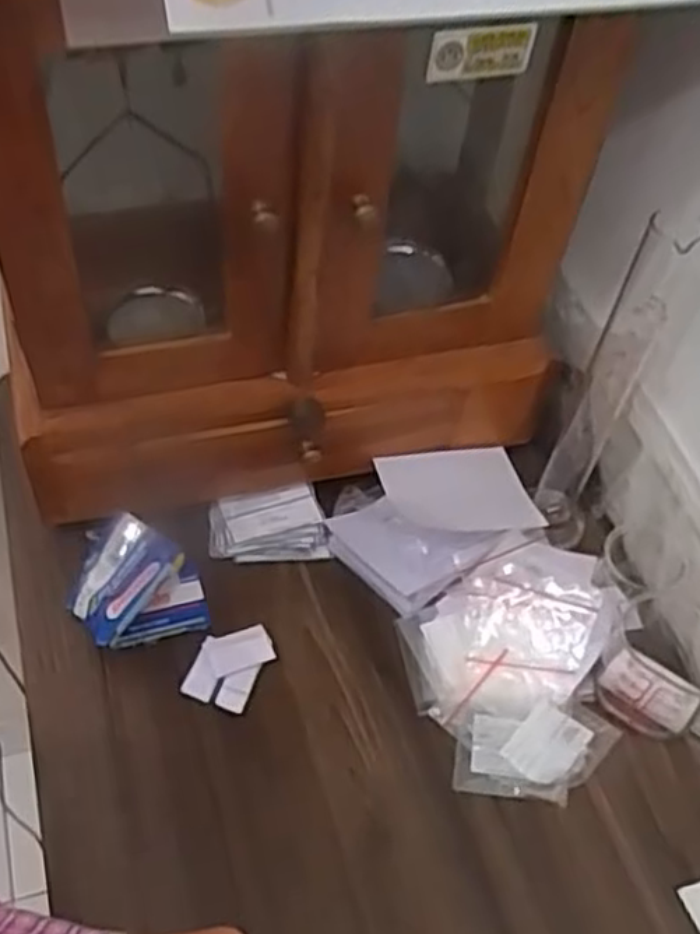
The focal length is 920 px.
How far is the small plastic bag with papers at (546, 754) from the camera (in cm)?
58.2
